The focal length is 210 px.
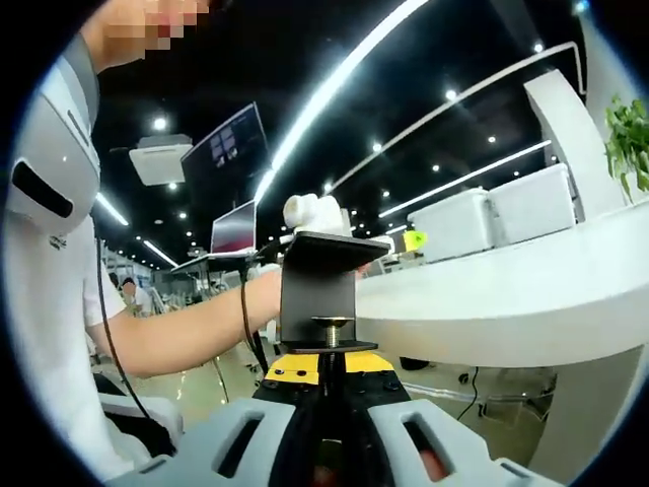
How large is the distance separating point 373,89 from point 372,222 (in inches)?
148.74

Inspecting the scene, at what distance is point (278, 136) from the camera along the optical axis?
2.83 meters

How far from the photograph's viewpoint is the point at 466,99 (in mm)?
2320

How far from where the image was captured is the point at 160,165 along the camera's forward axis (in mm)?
2004

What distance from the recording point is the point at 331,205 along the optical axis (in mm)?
294

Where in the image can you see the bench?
(528, 294)

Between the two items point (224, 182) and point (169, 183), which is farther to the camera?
point (169, 183)

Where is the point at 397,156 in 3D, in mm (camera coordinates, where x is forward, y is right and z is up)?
(3944, 1252, 1775)

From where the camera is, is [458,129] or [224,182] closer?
[224,182]

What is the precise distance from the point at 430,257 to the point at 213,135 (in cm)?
128.1

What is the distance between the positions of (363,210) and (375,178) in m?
1.20

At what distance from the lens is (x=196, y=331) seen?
0.20m

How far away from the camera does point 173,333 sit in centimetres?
19.0

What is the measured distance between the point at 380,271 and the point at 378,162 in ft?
7.27

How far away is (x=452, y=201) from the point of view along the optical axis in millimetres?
864

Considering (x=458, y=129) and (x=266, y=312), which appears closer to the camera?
(x=266, y=312)

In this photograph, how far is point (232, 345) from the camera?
0.23 metres

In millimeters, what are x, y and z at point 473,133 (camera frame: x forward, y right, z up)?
(3113, 2688, 2168)
